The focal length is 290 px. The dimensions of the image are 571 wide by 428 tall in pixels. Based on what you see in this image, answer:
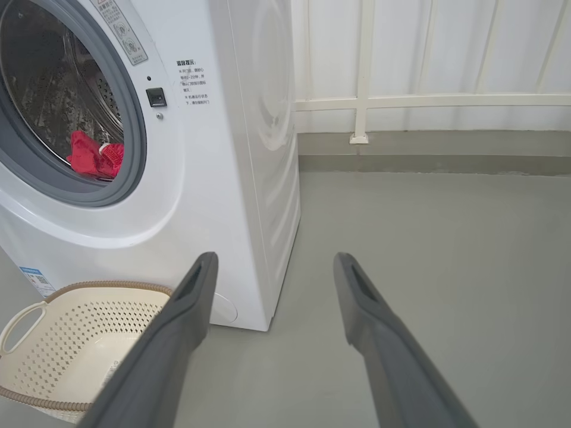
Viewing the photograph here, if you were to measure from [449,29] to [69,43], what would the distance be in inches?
41.69

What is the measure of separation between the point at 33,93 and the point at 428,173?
3.643 feet

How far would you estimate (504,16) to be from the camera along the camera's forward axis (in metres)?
0.88

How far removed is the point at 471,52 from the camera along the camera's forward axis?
0.95m

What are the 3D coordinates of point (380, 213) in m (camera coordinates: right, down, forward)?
(0.275, -0.002, 0.872)

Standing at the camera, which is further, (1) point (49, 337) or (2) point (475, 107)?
(2) point (475, 107)

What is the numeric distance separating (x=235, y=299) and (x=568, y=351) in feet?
1.85

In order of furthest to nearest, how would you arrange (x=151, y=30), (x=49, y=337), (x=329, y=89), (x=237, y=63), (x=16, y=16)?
(x=329, y=89) > (x=49, y=337) > (x=16, y=16) > (x=237, y=63) > (x=151, y=30)

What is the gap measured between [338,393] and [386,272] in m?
0.30

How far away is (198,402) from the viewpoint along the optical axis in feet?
1.53

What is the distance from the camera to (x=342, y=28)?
0.96 meters

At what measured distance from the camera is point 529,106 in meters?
1.01

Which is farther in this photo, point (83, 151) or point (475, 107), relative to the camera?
point (475, 107)

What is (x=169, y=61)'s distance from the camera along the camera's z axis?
0.29m

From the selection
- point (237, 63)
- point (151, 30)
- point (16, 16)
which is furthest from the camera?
point (16, 16)

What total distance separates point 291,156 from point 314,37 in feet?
1.89

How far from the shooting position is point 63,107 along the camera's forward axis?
57.6cm

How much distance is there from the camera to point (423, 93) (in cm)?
104.5

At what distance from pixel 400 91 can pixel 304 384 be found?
3.255 ft

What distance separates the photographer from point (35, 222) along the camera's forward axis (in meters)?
0.50

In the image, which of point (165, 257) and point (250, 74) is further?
point (165, 257)

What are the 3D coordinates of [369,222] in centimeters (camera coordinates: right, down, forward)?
(23.2, 2.5, 83.7)

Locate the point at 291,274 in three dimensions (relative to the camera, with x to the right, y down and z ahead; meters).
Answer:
(0.012, 0.144, 0.689)
